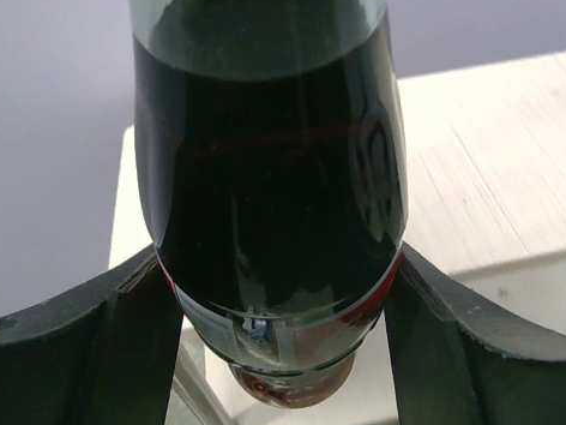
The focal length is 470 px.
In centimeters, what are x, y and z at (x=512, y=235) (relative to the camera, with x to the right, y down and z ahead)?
(14.8, 1.5, 29.5)

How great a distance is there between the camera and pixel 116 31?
390mm

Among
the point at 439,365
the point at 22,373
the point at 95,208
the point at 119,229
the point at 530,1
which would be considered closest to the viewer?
the point at 22,373

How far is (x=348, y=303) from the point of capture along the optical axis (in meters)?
0.095

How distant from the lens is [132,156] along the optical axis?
1.248 ft

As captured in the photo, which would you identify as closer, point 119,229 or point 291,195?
point 291,195

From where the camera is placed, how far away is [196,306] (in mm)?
100

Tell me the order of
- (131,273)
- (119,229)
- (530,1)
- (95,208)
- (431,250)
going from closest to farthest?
(131,273) < (431,250) < (119,229) < (95,208) < (530,1)

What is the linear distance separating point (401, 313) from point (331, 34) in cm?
7.7

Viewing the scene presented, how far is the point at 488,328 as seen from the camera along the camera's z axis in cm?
7.6

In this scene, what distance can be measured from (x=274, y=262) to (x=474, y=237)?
0.248 metres

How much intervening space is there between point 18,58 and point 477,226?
1.219ft

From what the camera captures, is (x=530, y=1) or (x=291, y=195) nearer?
(x=291, y=195)

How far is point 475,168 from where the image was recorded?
33.3cm

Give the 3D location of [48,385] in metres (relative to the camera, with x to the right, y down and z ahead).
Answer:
(-0.033, 0.025, 0.070)

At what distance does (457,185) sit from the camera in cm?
32.5

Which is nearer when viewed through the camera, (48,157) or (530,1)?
(48,157)

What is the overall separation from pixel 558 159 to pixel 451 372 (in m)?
0.312

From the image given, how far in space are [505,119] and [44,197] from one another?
17.04 inches

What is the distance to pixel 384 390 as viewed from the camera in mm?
520

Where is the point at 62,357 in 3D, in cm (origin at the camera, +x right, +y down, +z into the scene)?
(-3.3, 2.2, 7.3)

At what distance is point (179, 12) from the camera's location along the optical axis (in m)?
0.067

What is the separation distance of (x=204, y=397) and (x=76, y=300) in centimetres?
34.4
